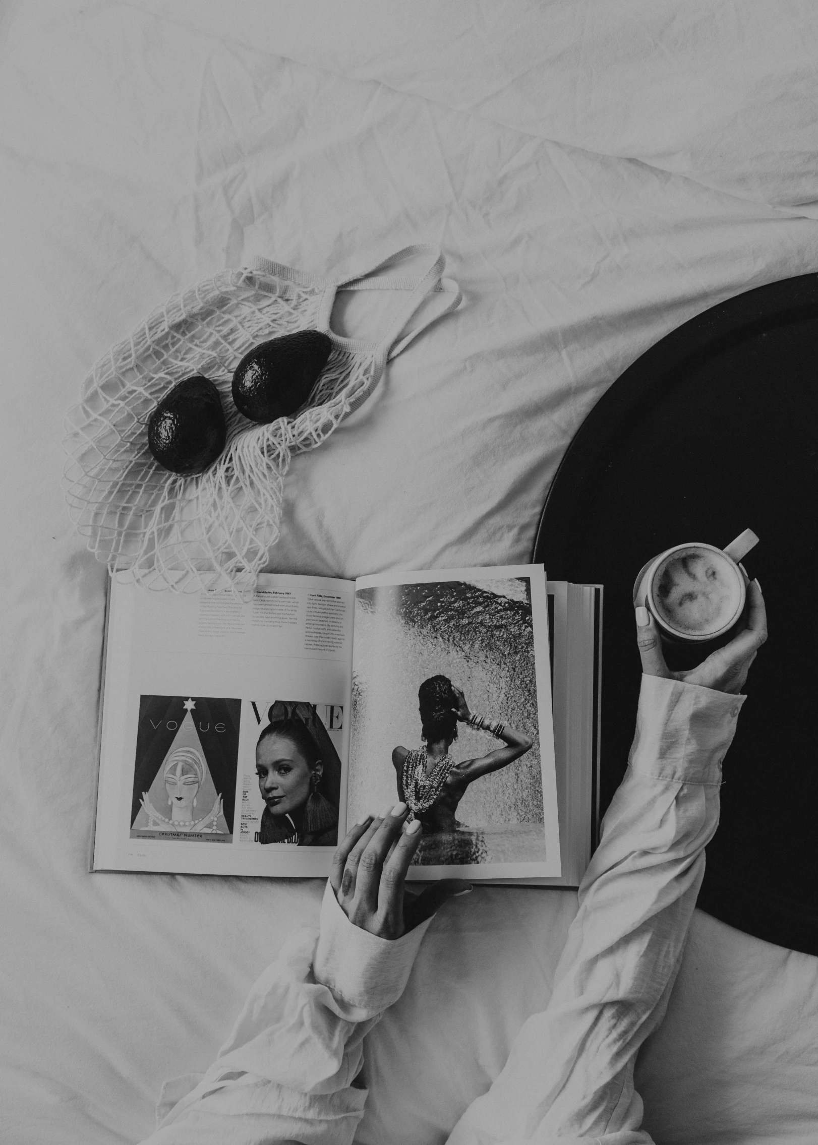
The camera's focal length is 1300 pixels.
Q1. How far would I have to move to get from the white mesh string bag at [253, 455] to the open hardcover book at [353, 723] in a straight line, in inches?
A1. 10.4 inches

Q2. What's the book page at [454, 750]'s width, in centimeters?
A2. 18.0 centimeters

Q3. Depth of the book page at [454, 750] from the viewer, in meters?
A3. 1.169 meters

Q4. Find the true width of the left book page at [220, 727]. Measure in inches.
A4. 9.0 inches

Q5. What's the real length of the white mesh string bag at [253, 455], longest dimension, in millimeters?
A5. 421 millimeters

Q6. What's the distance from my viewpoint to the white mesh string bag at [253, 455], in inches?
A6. 47.2 inches

